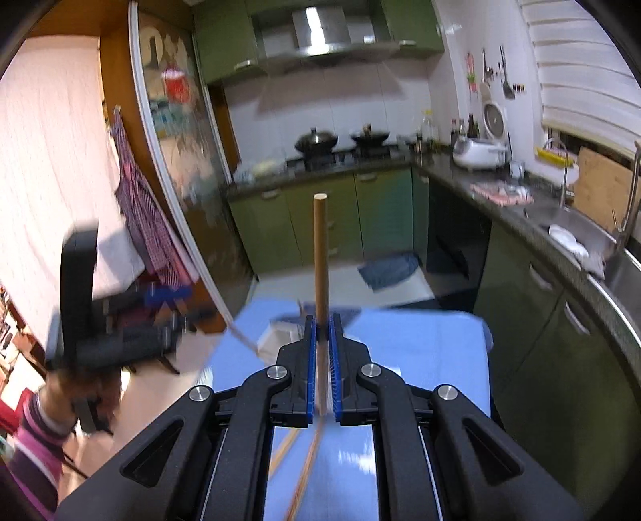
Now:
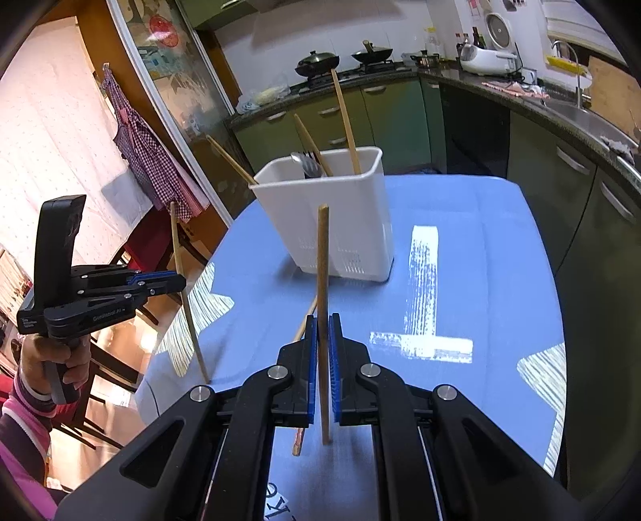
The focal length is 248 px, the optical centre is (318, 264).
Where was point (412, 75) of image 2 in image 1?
[404, 164]
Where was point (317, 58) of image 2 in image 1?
[316, 138]
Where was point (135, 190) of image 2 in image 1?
[130, 250]
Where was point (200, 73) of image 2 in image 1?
[204, 135]
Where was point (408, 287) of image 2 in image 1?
hidden
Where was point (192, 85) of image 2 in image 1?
[194, 148]
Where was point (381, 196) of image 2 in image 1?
hidden
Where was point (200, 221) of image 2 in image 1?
[188, 292]
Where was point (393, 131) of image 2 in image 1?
[379, 219]
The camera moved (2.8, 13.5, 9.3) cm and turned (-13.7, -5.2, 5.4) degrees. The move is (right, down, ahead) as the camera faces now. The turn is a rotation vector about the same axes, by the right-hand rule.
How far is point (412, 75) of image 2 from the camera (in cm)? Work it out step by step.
In image 1: (404, 164)
Lens distortion: too large to triangulate
Depth by eye: about 111.7 cm
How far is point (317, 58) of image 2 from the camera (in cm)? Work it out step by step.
In image 1: (316, 138)
Lens distortion: too large to triangulate
Depth by eye: about 119.9 cm
